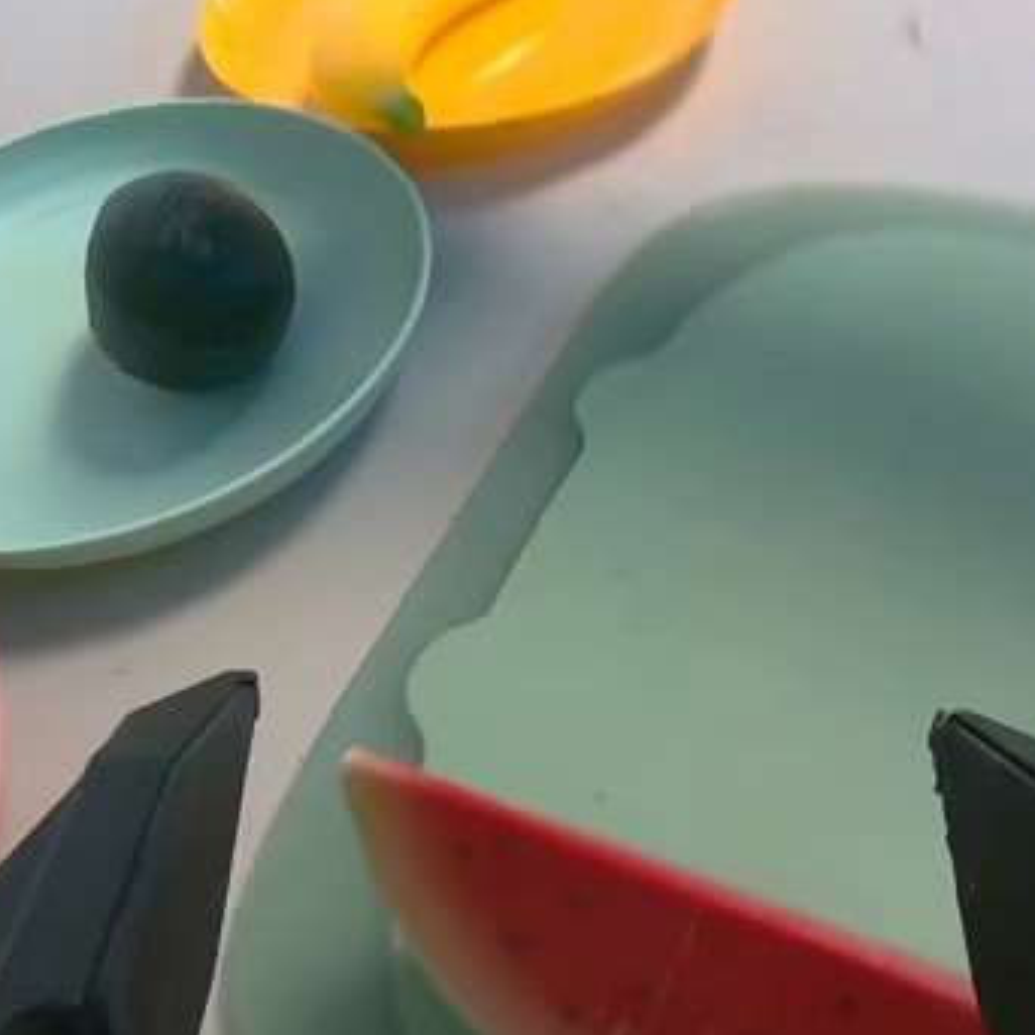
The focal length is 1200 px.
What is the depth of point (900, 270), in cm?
33.1
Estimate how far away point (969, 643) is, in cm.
26.1
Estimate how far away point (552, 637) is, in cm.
27.2
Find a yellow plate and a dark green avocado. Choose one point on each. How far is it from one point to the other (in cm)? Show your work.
Yellow plate: pixel (612, 13), depth ≈ 42.6 cm
Dark green avocado: pixel (189, 270), depth ≈ 30.4 cm
Gap in the image plane ≈ 18.0 cm
Depth gap = 42.6 - 30.4 = 12.2 cm
Straight-line distance = sqrt(gap in the image plane^2 + depth gap^2) = sqrt(18.0^2 + 12.2^2) = 21.7 cm
